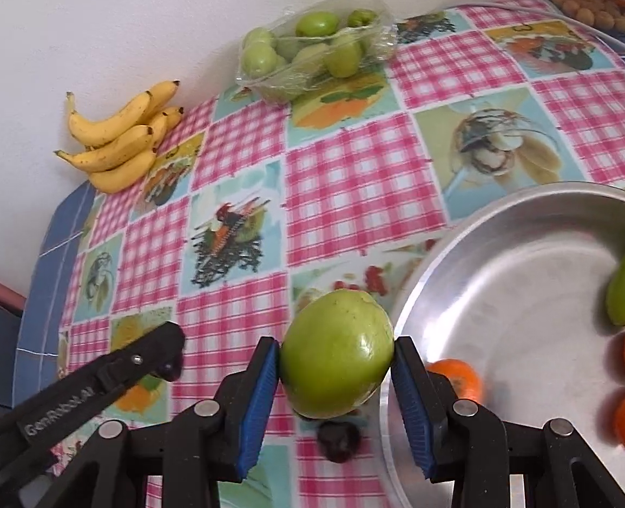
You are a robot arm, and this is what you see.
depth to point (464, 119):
24.6 cm.
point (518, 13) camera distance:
27.8 cm.
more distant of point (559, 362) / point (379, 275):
Point (379, 275).
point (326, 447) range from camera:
17.4 cm.
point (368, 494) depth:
16.3 cm.
